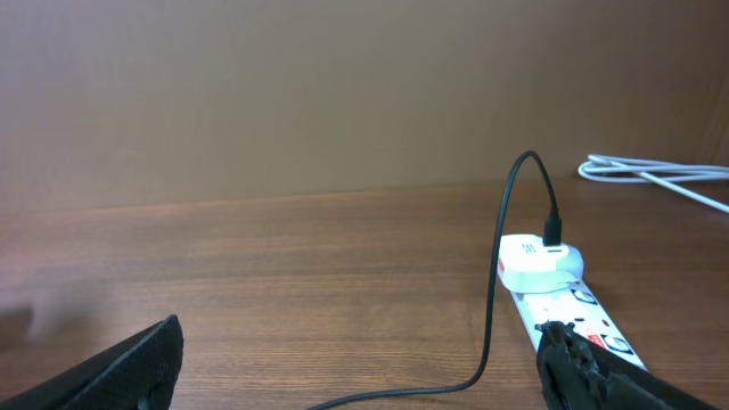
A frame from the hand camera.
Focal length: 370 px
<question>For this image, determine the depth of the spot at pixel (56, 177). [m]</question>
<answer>Approximately 0.653 meters</answer>
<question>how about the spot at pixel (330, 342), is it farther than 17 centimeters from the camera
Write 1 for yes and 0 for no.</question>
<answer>1</answer>
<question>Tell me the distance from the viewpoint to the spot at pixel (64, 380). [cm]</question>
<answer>Approximately 6.2 centimeters</answer>
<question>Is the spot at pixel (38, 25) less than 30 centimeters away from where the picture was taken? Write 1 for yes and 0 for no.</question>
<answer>0</answer>
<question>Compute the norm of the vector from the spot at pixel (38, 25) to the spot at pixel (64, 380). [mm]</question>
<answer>Approximately 703 millimeters</answer>
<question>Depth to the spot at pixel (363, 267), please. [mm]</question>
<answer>Approximately 434 millimeters</answer>
